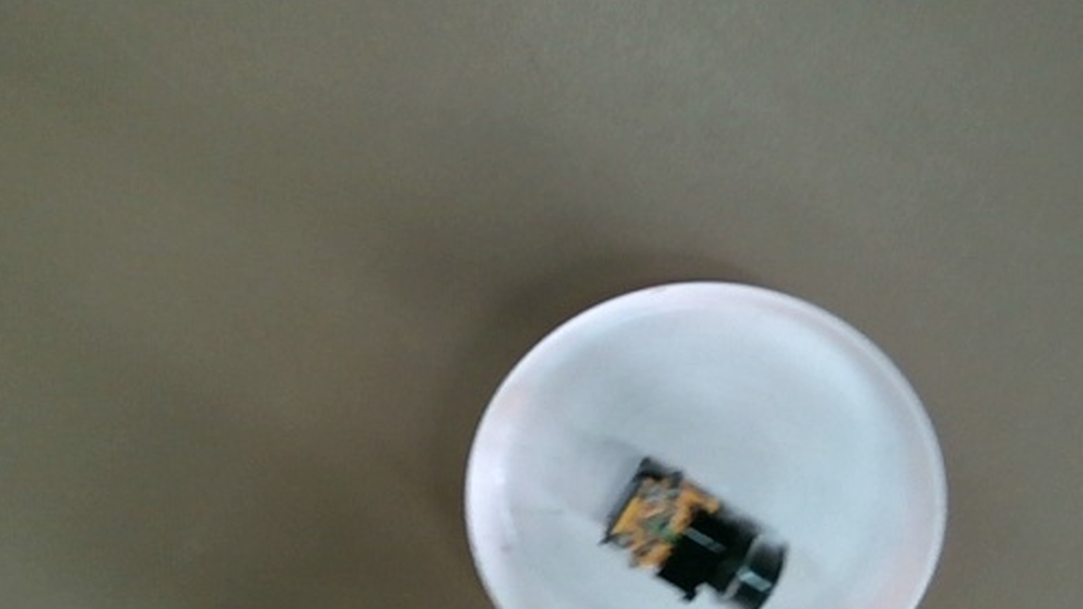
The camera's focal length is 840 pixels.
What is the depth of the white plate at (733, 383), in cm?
32.9
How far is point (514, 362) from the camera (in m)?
0.345
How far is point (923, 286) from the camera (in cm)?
31.7
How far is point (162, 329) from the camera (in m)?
0.361
